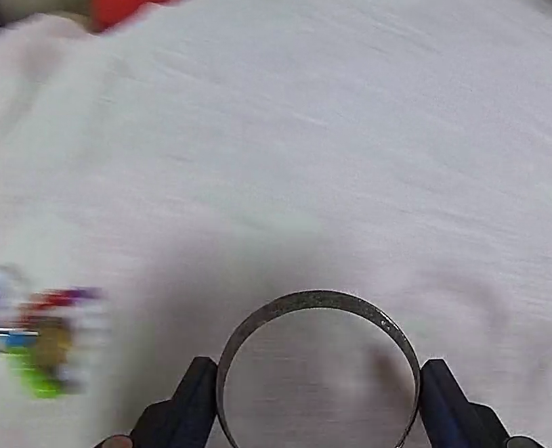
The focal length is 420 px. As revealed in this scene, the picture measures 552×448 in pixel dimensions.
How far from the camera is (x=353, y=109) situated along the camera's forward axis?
0.871ft

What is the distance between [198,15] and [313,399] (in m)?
0.462

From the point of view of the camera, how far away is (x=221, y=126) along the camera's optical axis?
0.922 ft

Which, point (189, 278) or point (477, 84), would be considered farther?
point (477, 84)

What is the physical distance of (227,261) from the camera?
21.1 cm

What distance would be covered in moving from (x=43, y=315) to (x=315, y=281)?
16.2 cm

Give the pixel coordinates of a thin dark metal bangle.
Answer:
(317, 311)

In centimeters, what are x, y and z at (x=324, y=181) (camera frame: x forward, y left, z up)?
(23.1, -2.7, 2.4)

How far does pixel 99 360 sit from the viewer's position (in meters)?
0.191

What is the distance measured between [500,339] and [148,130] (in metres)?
0.272

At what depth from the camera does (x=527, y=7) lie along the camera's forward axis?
1.091 feet

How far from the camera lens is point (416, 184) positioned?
21.7cm

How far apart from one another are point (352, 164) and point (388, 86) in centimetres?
8.3

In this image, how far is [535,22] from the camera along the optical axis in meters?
0.310

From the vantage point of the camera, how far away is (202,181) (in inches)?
9.85

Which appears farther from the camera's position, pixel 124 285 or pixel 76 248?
pixel 76 248

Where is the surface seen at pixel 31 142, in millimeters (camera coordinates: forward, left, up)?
(367, 250, 86)

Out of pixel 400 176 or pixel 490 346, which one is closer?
pixel 490 346
